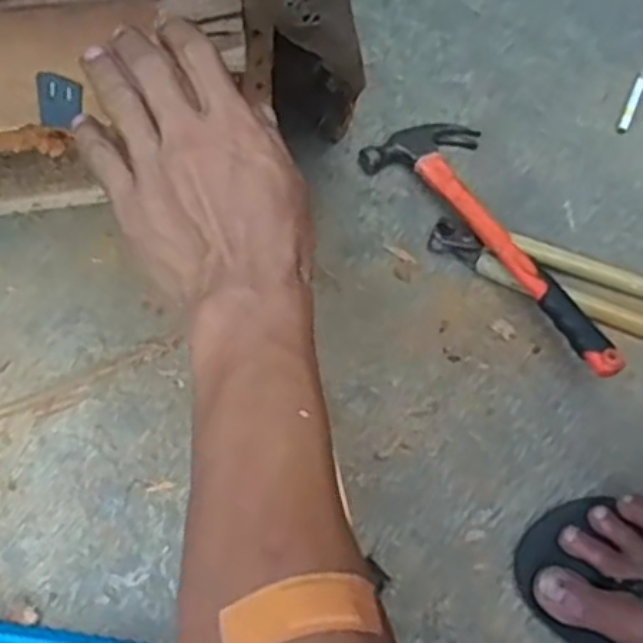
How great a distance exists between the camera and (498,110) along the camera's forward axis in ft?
2.453

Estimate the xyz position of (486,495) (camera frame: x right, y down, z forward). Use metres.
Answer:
(0.119, 0.125, 0.624)

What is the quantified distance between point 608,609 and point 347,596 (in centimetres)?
36.0

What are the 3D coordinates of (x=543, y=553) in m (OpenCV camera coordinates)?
(0.150, 0.157, 0.592)

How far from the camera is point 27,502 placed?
1.935ft

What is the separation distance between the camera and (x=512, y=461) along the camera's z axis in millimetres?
636

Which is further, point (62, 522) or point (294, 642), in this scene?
point (62, 522)

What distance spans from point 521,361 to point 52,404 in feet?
1.190

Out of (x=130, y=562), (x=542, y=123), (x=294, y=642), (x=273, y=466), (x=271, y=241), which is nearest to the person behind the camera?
(x=294, y=642)

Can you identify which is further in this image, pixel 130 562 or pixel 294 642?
pixel 130 562

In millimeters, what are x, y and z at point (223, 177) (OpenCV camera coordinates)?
(-46, -67, 379)

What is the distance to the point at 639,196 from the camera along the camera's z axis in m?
0.730

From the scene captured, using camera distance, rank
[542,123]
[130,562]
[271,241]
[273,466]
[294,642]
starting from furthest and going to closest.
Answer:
1. [542,123]
2. [130,562]
3. [271,241]
4. [273,466]
5. [294,642]

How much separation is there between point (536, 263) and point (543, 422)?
0.124m

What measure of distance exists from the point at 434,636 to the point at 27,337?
0.367 m

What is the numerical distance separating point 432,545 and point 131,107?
377 millimetres

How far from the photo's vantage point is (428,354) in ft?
2.166

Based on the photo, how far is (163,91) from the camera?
390mm

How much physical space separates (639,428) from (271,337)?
1.345ft

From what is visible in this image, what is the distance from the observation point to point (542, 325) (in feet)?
2.211

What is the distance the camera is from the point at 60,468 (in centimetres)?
60.2

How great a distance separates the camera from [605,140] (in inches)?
29.56
